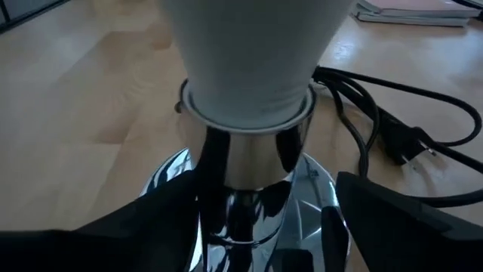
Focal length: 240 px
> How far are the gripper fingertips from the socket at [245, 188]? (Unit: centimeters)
Approximately 2.3cm
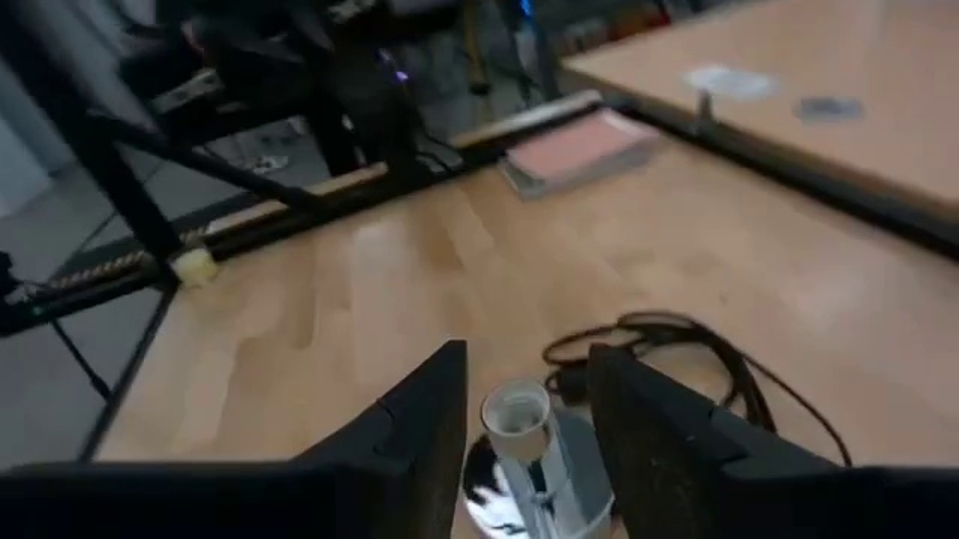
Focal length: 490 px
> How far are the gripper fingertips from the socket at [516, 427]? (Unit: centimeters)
Approximately 16.9cm
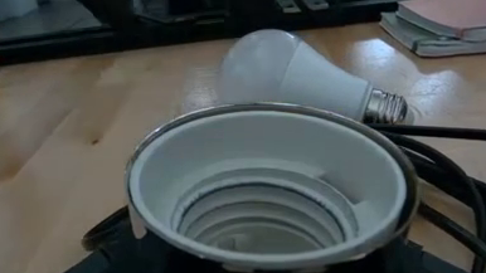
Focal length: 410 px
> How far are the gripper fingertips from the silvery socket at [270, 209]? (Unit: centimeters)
Approximately 0.7cm
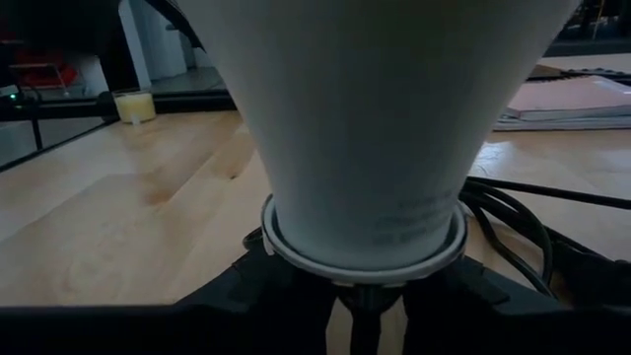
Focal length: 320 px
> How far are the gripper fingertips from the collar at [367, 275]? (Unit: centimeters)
Approximately 4.2cm
